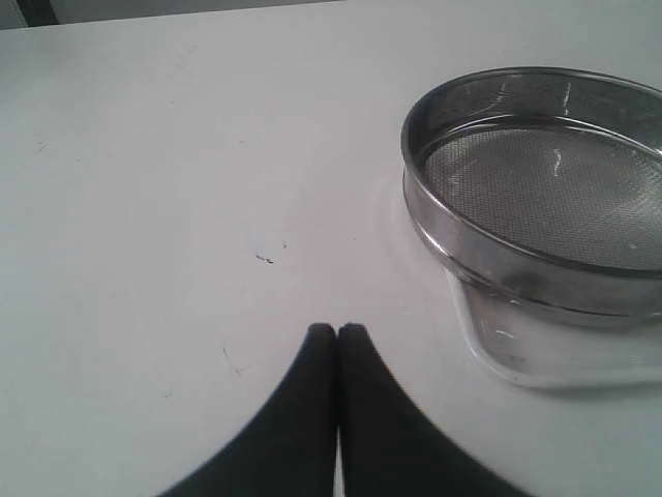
Q1. Is the surface at (x=231, y=53) nearer to the point the photo was taken from than the sieve at (x=537, y=192)?
A1. No.

Q2. When you look at this picture and think about how far things are from the camera, which would you say is nearer, the surface at (x=370, y=230) or the surface at (x=35, y=159)?
A2. The surface at (x=370, y=230).

Q3. depth of the surface at (x=288, y=193)
A rough figure will do.
A3. 37 centimetres.

Q4. Which one's further back, the surface at (x=360, y=223) or the surface at (x=483, y=303)?
A4. The surface at (x=360, y=223).

Q5. Please verify whether the lens is less than 16 centimetres from the surface at (x=414, y=373).
A5. No.

